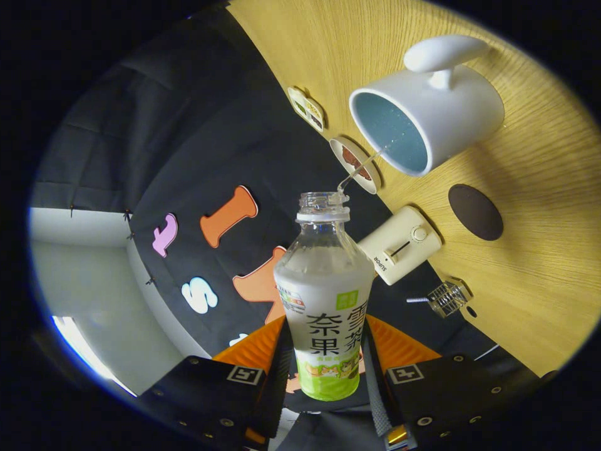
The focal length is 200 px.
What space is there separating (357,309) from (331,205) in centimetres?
6.7

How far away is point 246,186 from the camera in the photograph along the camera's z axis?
822mm

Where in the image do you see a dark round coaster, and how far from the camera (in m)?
(476, 212), 0.183 m

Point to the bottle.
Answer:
(325, 300)

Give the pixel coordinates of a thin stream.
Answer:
(356, 171)

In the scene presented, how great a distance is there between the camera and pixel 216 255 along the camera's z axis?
2.821 ft

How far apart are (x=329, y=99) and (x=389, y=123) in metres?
0.31

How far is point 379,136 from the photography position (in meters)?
0.12

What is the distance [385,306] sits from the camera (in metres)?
0.62

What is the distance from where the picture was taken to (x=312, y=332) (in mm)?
103

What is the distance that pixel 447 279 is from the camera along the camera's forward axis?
1.516ft

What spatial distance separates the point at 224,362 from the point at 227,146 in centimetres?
99.3

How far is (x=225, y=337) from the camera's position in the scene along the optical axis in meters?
0.85

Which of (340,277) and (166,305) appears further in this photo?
(166,305)

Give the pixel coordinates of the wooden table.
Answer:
(548,207)

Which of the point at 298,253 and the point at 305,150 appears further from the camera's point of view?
the point at 305,150

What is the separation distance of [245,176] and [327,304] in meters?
0.82

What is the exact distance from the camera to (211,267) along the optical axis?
2.847 ft

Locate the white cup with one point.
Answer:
(428, 106)

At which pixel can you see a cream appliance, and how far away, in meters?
(400, 244), 0.345 meters

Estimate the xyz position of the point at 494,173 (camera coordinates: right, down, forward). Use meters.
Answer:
(0.172, -0.058, 0.117)

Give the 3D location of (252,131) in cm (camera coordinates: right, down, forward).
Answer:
(-23.1, -48.8, 83.2)

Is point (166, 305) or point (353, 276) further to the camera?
point (166, 305)
